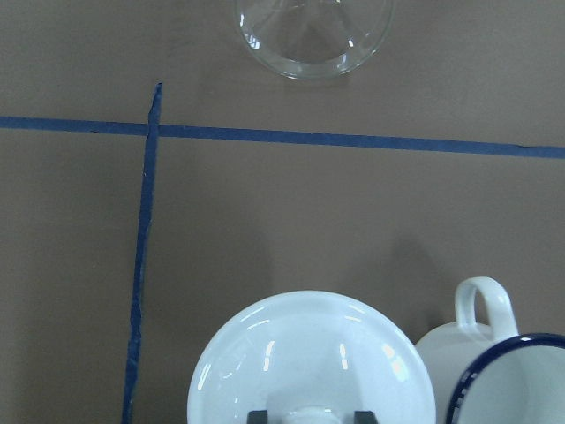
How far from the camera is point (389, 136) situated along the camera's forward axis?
33.0 cm

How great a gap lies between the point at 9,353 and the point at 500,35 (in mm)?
465

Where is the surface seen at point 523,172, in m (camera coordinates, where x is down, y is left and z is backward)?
(-0.033, -0.192, -0.327)

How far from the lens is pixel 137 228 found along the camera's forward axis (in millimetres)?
321

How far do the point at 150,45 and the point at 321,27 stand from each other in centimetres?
14.2

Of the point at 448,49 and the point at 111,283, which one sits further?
the point at 448,49

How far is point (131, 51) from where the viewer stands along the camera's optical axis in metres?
0.337

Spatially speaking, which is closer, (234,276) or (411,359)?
(411,359)

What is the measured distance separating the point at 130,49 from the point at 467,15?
0.924 ft

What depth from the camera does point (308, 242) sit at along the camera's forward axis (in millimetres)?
320

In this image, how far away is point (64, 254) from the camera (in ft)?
1.043

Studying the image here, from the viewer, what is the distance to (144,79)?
335 mm

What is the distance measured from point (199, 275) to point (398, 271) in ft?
0.503

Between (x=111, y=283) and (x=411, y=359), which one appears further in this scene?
(x=111, y=283)

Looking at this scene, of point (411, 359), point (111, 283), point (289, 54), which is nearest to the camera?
point (411, 359)

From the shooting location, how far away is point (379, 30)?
0.340 m

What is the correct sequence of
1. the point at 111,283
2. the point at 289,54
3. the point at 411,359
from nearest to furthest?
the point at 411,359
the point at 111,283
the point at 289,54

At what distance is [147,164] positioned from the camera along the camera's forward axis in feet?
1.072

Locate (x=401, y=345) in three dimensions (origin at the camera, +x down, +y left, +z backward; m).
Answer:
(0.066, -0.059, -0.205)

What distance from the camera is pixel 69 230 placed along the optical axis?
1.050 ft

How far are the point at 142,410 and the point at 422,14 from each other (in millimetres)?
384

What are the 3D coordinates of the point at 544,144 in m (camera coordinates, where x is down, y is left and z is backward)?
(-0.056, -0.211, -0.330)

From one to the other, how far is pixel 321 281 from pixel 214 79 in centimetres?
18.4
